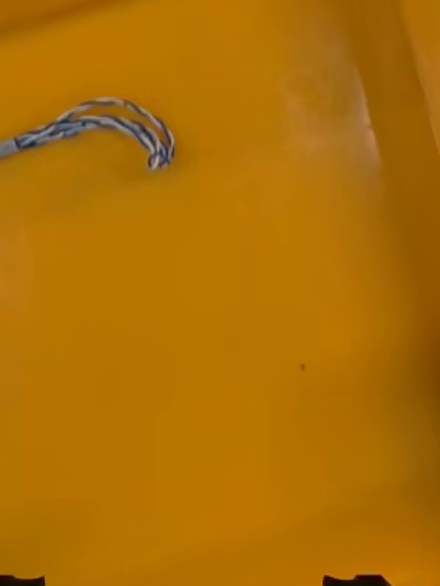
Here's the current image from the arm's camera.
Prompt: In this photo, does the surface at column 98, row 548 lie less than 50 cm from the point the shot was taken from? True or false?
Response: true

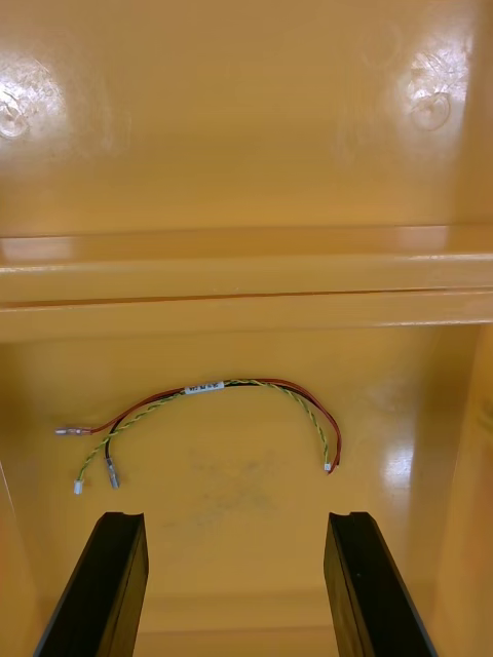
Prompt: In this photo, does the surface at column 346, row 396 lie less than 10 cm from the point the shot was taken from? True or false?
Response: false

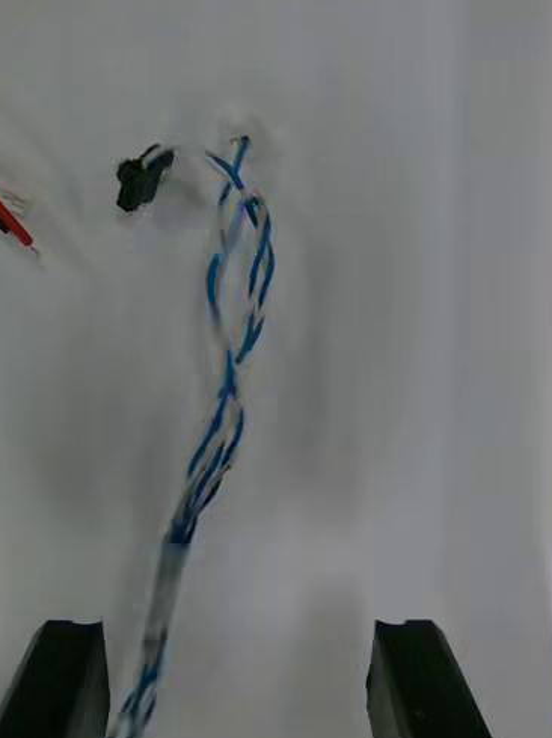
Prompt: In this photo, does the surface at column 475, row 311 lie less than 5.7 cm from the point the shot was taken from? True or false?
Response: false

